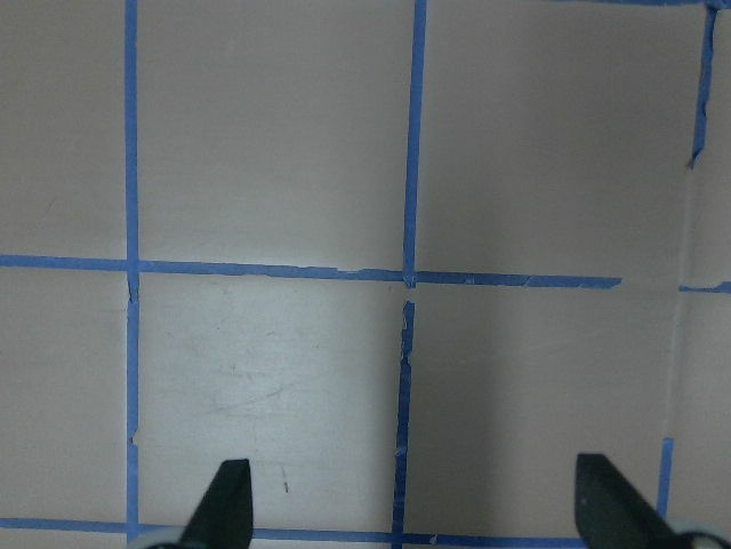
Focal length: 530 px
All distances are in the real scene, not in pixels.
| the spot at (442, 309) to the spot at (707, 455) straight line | 27.9 cm. |
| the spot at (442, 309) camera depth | 46.6 cm. |
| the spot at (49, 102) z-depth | 44.7 cm. |
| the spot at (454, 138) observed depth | 45.2 cm. |
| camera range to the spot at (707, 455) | 48.1 cm. |
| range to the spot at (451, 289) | 46.5 cm. |
